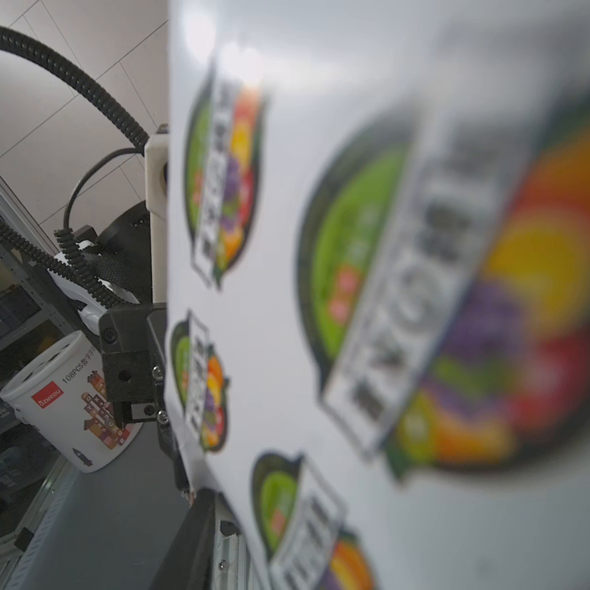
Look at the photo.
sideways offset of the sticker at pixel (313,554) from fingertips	right by 0.5 in
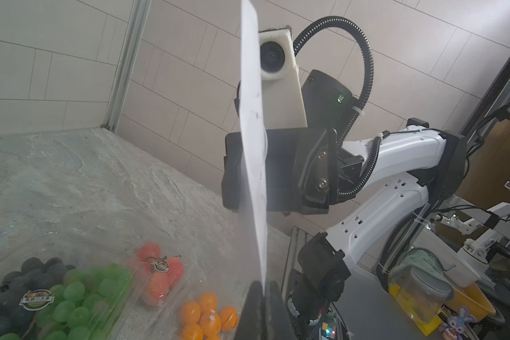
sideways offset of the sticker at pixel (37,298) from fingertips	left by 8.6 in
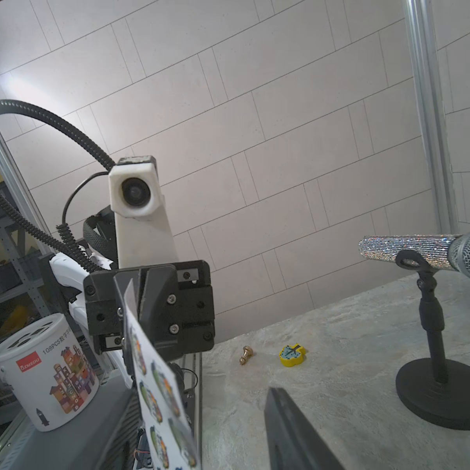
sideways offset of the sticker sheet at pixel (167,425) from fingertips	left by 0.5 in
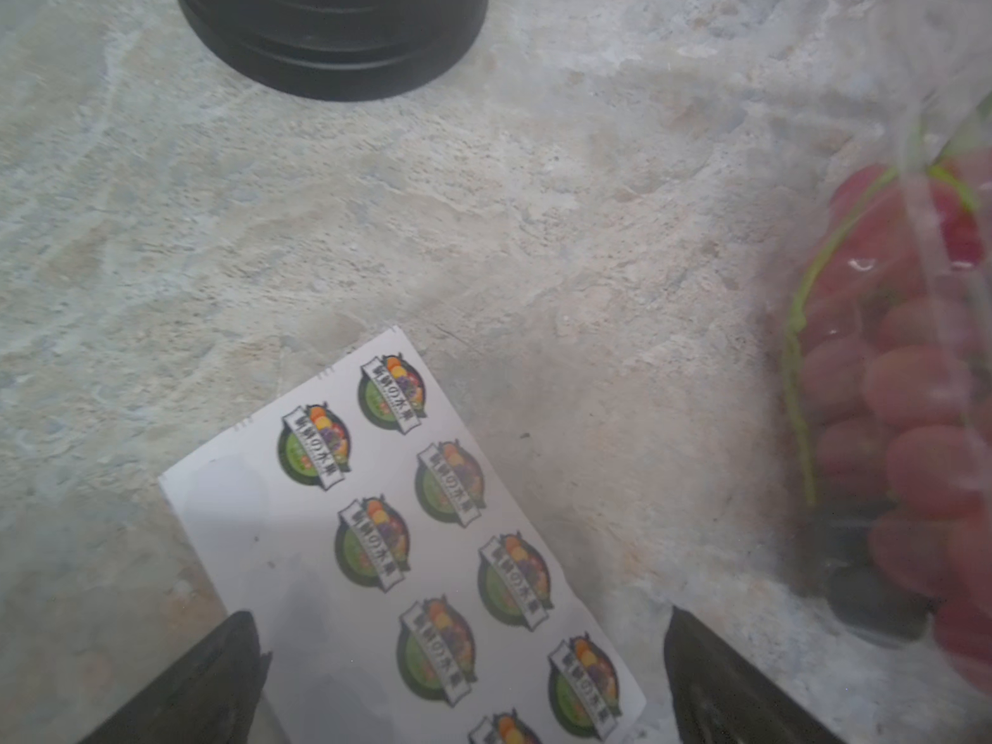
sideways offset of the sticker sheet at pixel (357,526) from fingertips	left by 1.1 in
